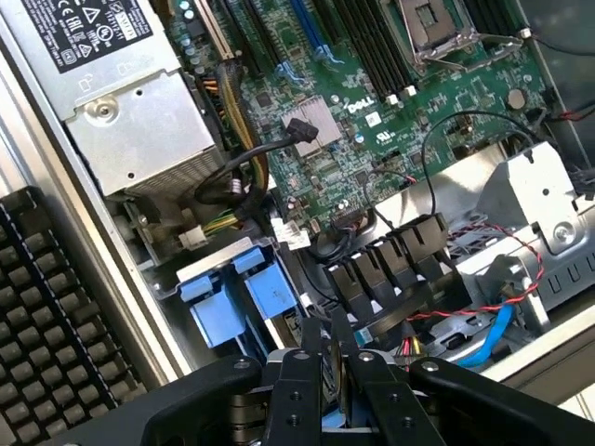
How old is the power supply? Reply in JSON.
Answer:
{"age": null, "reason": "can't tell the power supply's age from the photo"}
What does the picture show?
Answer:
A black robotic gripper over the exposed insides of a desktop computer, with a keyboard beside it.
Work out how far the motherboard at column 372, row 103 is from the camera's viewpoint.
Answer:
0.356 m
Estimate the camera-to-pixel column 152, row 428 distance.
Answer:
0.076 m
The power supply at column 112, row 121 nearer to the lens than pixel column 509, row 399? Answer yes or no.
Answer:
no
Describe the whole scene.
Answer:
An open Dell computer case shows a green motherboard, a metal power supply, blue plastic brackets and assorted cables. A black keyboard is at the left edge. Black gripper fingers reach in from the bottom of the view.
